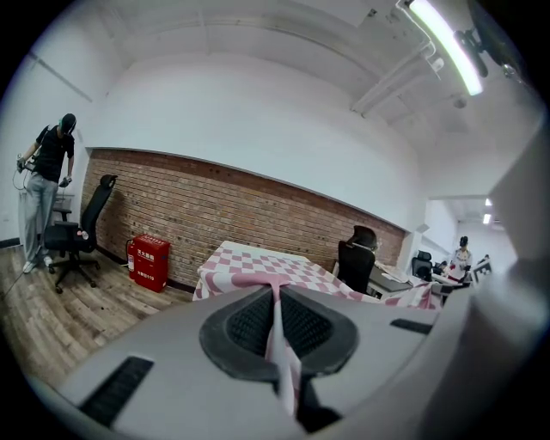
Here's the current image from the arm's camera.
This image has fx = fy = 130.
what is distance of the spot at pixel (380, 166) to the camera 1.45 m
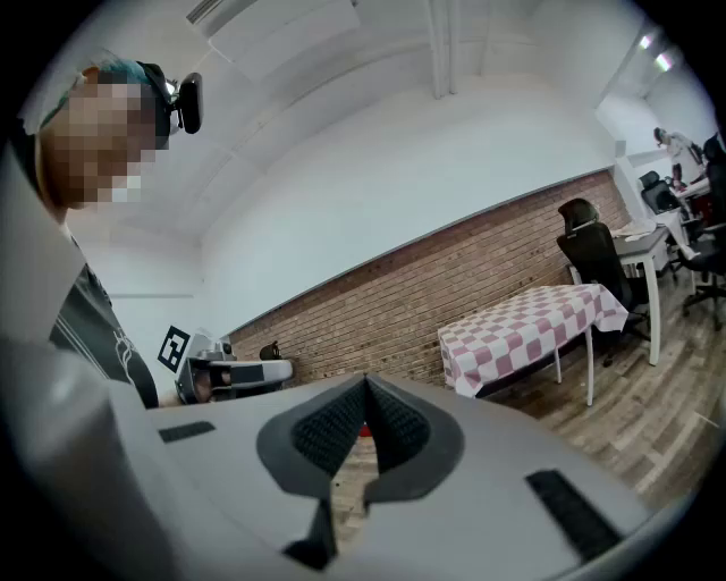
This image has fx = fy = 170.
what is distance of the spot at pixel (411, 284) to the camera 1.39 m
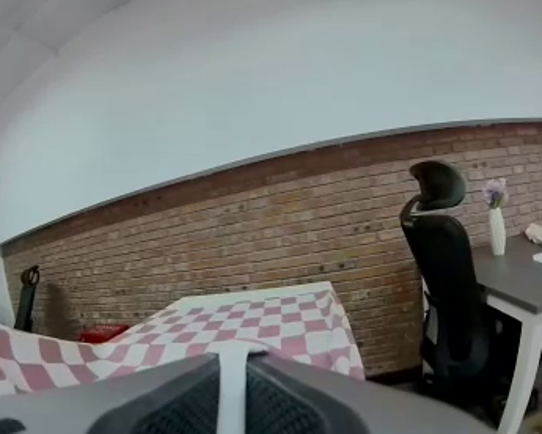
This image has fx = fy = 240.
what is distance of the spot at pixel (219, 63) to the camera 1.27 m
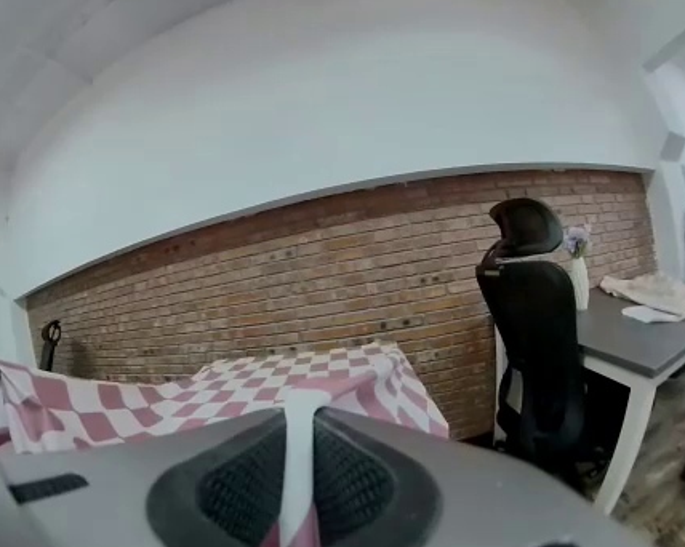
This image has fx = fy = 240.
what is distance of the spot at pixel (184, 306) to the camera 1.18 m
